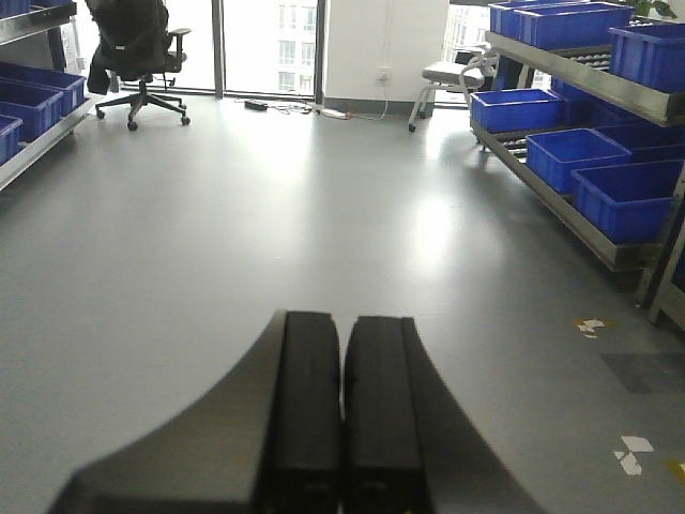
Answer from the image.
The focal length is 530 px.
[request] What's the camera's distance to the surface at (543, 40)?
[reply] Approx. 2.63 metres.
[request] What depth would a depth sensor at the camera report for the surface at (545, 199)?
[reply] Approx. 2.49 metres.
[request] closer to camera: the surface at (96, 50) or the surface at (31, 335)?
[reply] The surface at (31, 335).
